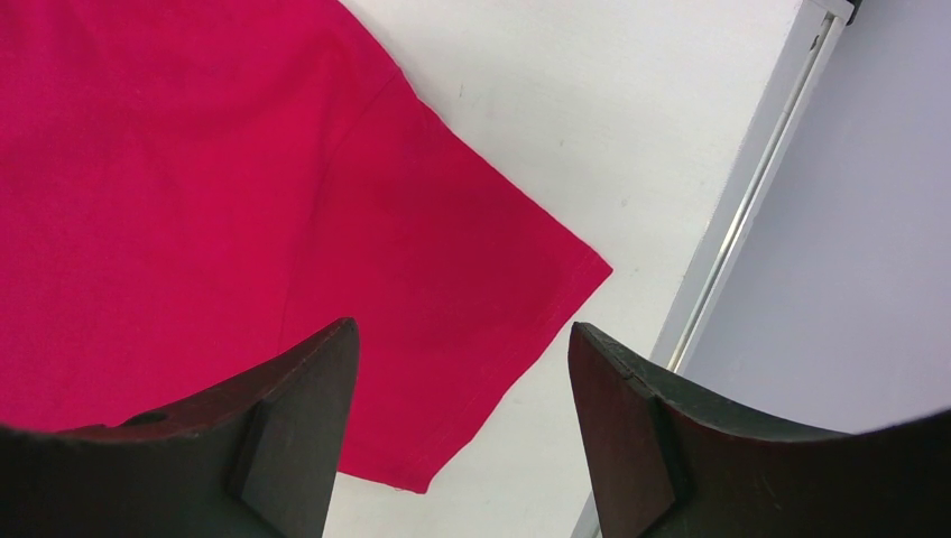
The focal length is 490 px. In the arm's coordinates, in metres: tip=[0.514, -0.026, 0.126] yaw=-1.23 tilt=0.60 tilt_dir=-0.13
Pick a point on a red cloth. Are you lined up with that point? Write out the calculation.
Red cloth: at (246, 196)
Where the gripper would land if it went straight down: (399, 234)
Error right in the picture ≈ -0.069 m
Error up in the picture ≈ 0.023 m
Picture right, in the arm's axes = (cos(yaw), sin(yaw)) = (cos(-1.23), sin(-1.23)) = (0.334, -0.942)
Picture up, in the arm's axes = (-sin(yaw), cos(yaw)) = (0.942, 0.334)
Move = error right × picture right + error up × picture up = -0.069 × (0.334, -0.942) + 0.023 × (0.942, 0.334) = (-0.001, 0.073) m
New position = tip + move = (0.514, -0.026) + (-0.001, 0.073) = (0.513, 0.047) m
Distance to move = √((-0.001)² + 0.073²) = 0.073 m
Lined up (within 0.02 m)? 0.073 ≥ 0.02, so no
